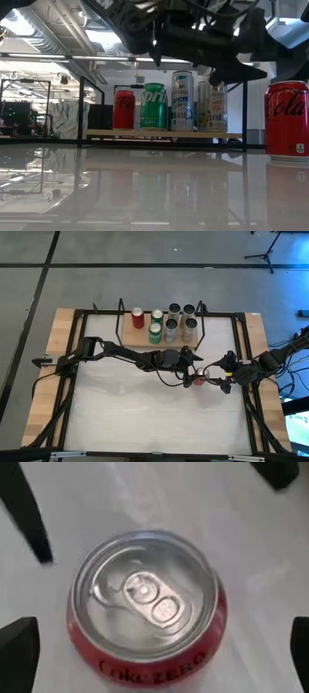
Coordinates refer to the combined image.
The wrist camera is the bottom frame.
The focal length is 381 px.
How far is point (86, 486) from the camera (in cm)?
32.8
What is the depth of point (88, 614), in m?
0.141
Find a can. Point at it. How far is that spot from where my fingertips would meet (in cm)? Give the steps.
Where the fingertips would meet: at (169, 634), depth ≈ 10.9 cm
Can: at (147, 625), depth ≈ 13.6 cm
Forward = object depth - fingertip depth = 13.6 - 10.9 = 2.7 cm
Right of the fingertips ≈ -0.5 cm
Down from the fingertips ≈ 0.2 cm
Distance = √(forward² + right² + down²) = √(2.7² + (-0.5)² + 0.2²) = 2.8 cm
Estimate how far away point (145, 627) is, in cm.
13.6
